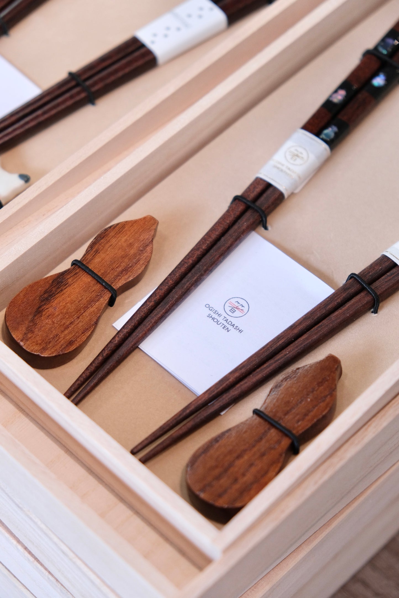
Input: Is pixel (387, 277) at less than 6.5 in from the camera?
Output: no
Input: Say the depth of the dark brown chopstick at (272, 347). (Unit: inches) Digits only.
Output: 13.7
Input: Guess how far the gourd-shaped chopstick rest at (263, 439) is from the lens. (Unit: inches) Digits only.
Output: 12.8
